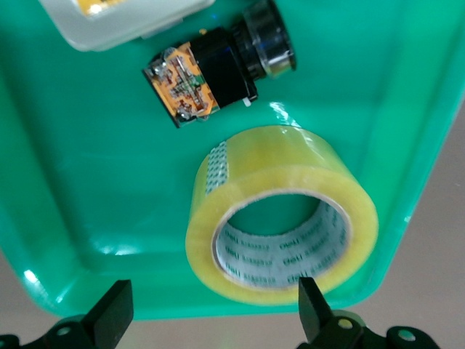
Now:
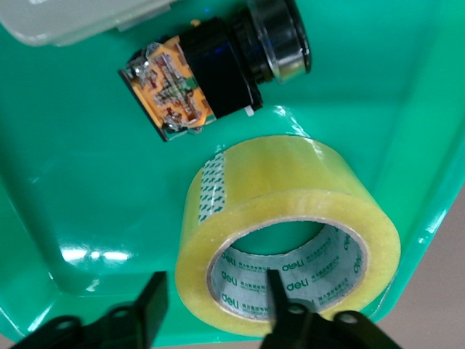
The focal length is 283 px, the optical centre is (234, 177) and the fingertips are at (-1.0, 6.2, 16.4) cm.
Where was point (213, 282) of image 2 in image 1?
[218, 252]
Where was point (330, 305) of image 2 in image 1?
[321, 275]
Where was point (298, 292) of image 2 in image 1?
[294, 266]
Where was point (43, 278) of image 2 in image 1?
[68, 255]
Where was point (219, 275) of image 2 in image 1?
[223, 249]
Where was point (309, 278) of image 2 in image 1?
[303, 254]
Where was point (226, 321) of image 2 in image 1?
[229, 288]
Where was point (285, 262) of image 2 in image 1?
[283, 241]
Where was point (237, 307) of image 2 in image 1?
[239, 275]
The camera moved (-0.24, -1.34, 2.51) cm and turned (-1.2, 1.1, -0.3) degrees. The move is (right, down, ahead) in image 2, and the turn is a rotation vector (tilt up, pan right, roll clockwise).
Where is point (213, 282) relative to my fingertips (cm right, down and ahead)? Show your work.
Match in image 1: (218, 252)
Lens distortion: small
With the camera's turn undone = (218, 252) rotated by (1.2, -1.1, 0.3) degrees = (212, 246)
Parallax in y = 246 - 282 = -36 px
Pixels from centre = 246 - 177 = 69 px
Depth = (focal length * move down - pixels from centre * move ahead) / parallax = (283 * (-1.34) - 69 * 2.51) / (-36) = (-379.22 - 173.19) / (-36) = -552.41 / (-36) = 15.3 cm
Right of the camera = (x - centre x) * depth / focal length = (213 - 234) * 15.3 / 283 = -1.1 cm
Down from the camera = (y - centre y) * depth / focal length = (282 - 177) * 15.3 / 283 = 5.7 cm
Offset = (right, down, depth) - fingertips = (-1.1, 5.7, 15.3) - (-1.0, 6.2, 16.4) = (-0.1, -0.5, -1.1) cm
Would closing now pinch that exact spot? yes
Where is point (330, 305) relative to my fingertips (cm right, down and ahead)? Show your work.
Match in image 1: (321, 275)
Lens distortion: small
With the camera's turn undone = (321, 275) rotated by (1.2, -1.1, 0.3) degrees = (314, 268)
Parallax in y = 268 - 305 = -37 px
Pixels from centre = 268 - 177 = 91 px
Depth = (focal length * move down - pixels from centre * move ahead) / parallax = (283 * (-1.34) - 91 * 2.51) / (-37) = (-379.22 - 228.41) / (-37) = -607.63 / (-37) = 16.4 cm
Right of the camera = (x - centre x) * depth / focal length = (330 - 234) * 16.4 / 283 = 5.6 cm
Down from the camera = (y - centre y) * depth / focal length = (305 - 177) * 16.4 / 283 = 7.4 cm
Offset = (right, down, depth) - fingertips = (5.6, 7.4, 16.4) - (-1.0, 6.2, 16.4) = (6.6, 1.2, 0.0) cm
Would closing now pinch that exact spot? no
